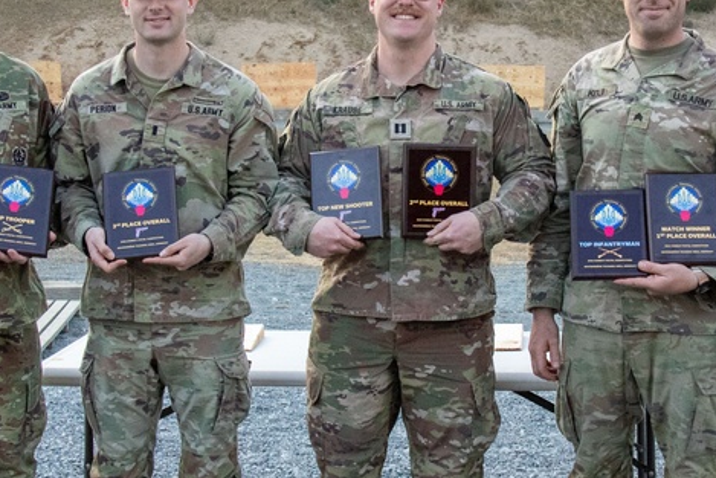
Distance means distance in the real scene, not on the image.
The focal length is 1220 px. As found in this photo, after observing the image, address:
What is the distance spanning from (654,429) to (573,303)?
471 mm

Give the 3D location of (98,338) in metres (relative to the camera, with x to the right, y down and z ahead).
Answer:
(-0.83, 0.32, 3.98)

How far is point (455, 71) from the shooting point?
156 inches

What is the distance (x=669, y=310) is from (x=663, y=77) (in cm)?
73

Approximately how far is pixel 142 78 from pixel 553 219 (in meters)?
1.41

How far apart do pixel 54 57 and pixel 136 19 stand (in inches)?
1214

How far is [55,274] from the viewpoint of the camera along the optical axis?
1068 centimetres

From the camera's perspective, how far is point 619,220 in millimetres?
3652

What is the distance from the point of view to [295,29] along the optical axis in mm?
34398

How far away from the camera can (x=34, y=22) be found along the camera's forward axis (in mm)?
35474

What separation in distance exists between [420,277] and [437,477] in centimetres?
65

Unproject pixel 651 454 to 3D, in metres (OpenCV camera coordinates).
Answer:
(1.04, 0.76, 4.26)

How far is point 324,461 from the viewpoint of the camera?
3993 mm

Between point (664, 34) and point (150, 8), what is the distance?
1.63 meters

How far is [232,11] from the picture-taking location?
116 feet

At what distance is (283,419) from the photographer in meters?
6.56

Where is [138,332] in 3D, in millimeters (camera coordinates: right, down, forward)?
(-695, 295, 3934)

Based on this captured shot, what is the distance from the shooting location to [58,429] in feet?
21.1
